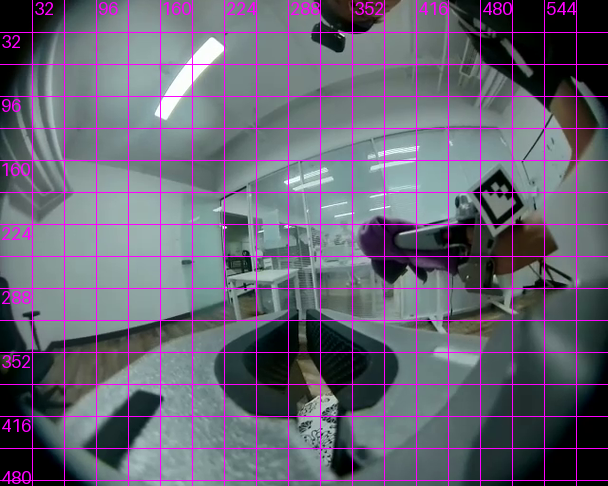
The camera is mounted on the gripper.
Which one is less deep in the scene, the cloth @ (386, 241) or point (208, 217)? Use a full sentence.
Between the cloth @ (386, 241) and point (208, 217), the one closer to the camera is the cloth @ (386, 241).
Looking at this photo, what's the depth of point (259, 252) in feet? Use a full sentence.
Seen from the camera, point (259, 252) lies at a depth of 7.5ft.
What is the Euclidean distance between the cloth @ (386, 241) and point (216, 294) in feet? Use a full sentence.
The straight-line distance between the cloth @ (386, 241) and point (216, 294) is 9.3ft.
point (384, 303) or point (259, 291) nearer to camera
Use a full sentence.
Of point (384, 303) and point (259, 291), the one in front from the camera's view is point (384, 303).
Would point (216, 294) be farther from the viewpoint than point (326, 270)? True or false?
true
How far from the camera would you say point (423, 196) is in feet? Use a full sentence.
From where the picture was taken, point (423, 196) is about 4.4ft away.
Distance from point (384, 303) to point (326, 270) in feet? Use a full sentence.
The direct distance between point (326, 270) and point (384, 303) works out to 2.8ft.
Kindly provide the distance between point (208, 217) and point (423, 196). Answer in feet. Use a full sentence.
The vector from point (208, 217) to point (423, 196) has a length of 10.8ft.
